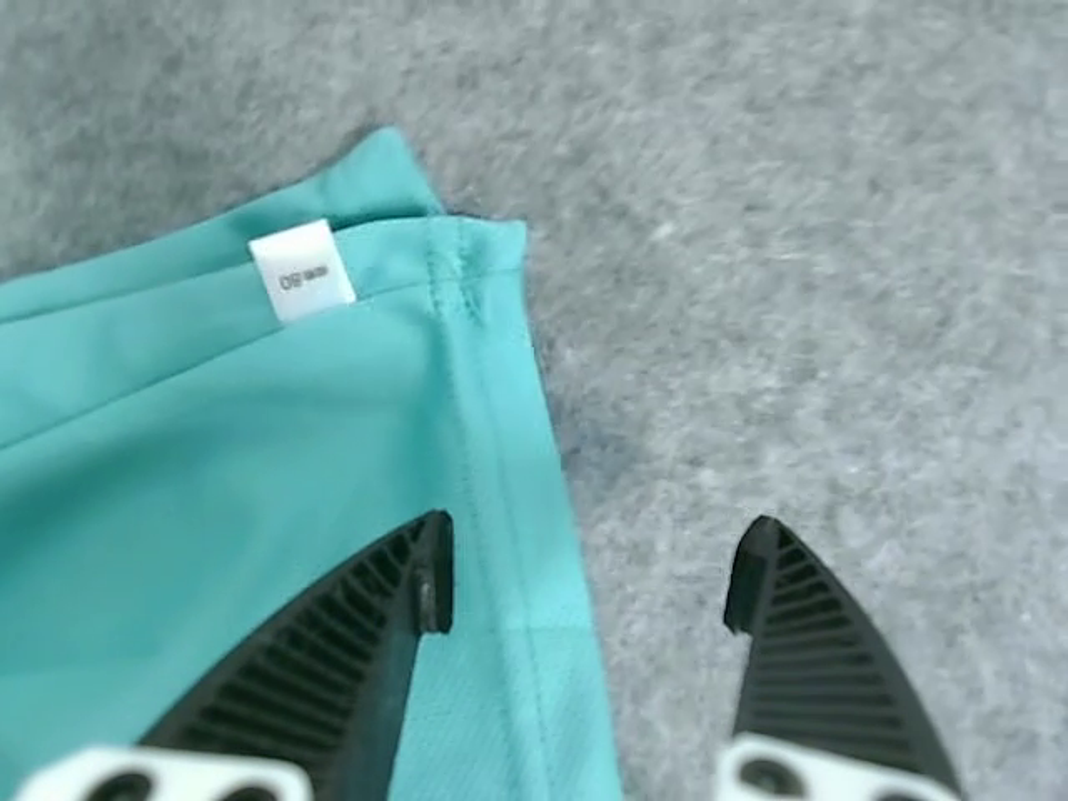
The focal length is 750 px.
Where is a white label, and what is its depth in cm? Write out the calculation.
Pixel: (297, 259)
Opposite edges: (287, 230), (318, 311)
Span in the image = sqrt((318 - 287)**2 + (311 - 230)**2) = 87 px
Real span ~ 1.9 cm
Depth = focal length * real span / span in the image = 750 * 1.9 / 87 = 16.4 cm
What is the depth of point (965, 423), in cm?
15.9
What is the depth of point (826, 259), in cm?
16.4
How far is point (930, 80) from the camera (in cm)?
16.9
